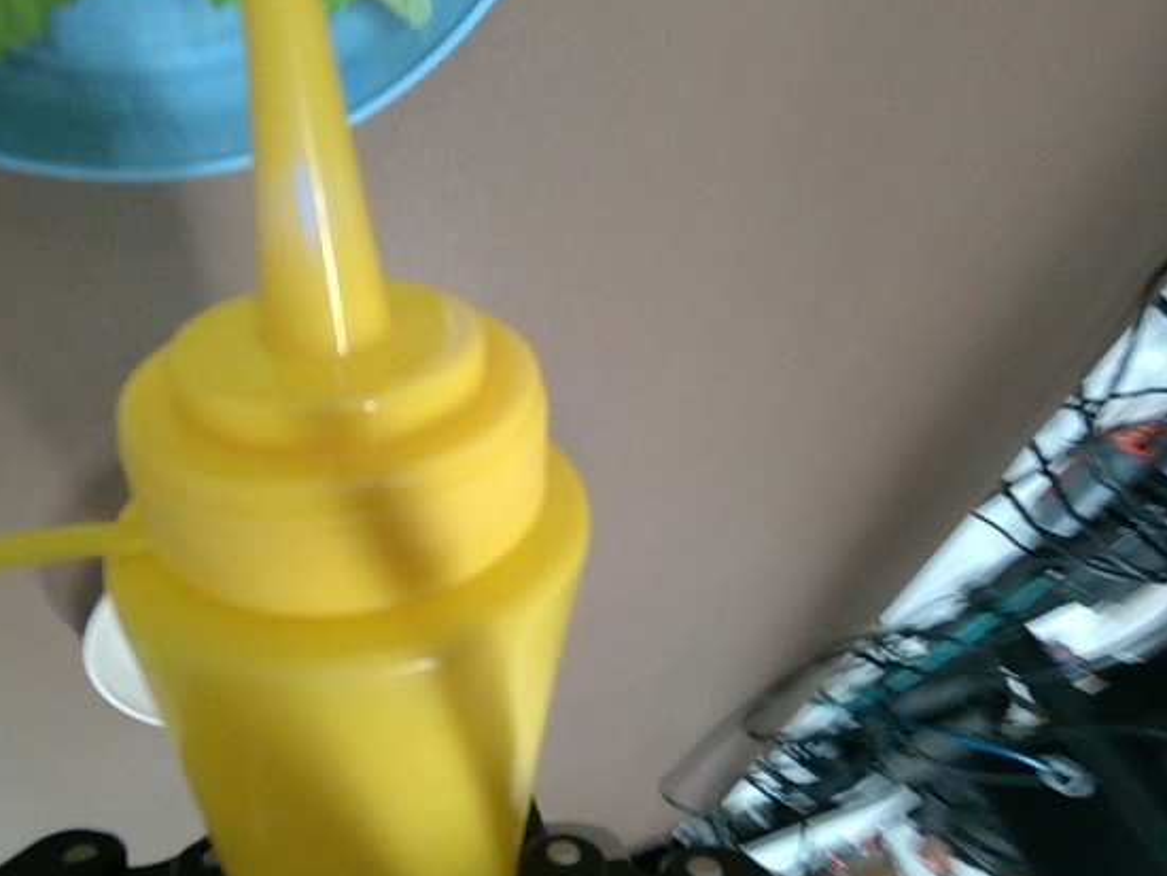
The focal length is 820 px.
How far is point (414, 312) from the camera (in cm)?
7.5
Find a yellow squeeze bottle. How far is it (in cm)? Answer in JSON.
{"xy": [357, 510], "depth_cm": 6.5}
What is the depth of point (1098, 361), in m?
0.533
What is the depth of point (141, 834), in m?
0.611
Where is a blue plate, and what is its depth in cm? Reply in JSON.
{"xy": [132, 94], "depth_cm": 18.6}
